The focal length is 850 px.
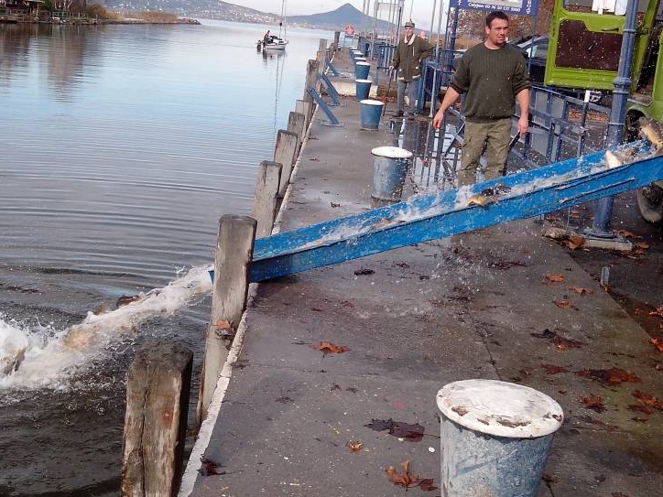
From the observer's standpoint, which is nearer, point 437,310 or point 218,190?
point 437,310

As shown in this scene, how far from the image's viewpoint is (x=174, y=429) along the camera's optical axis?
3.96 m

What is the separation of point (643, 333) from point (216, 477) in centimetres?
431

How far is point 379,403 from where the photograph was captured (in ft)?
18.1

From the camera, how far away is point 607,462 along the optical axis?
5018mm

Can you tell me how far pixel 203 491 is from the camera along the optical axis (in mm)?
4327

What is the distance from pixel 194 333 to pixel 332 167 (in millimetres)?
6153

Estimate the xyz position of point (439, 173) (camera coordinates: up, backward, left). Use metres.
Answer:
(1.33, -15.16, -1.90)

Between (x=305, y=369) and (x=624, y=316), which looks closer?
(x=305, y=369)

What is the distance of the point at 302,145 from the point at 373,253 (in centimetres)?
978

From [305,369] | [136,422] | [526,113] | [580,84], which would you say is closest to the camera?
[136,422]

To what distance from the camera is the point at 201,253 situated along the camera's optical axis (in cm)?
1226

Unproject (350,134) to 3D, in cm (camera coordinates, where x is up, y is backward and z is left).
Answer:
(260, -1945, -42)

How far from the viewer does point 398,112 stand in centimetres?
2356

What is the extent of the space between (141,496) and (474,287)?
15.8 feet

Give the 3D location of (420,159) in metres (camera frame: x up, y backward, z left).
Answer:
(1.74, -16.78, -1.74)

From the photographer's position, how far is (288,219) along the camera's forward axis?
406 inches

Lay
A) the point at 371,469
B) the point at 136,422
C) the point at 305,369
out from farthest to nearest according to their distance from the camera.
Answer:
the point at 305,369
the point at 371,469
the point at 136,422

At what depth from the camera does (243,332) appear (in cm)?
646

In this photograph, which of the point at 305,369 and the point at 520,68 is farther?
the point at 520,68

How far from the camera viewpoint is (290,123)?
42.9 ft

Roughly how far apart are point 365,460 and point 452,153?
14004 mm

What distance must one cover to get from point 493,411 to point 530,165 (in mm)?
12234
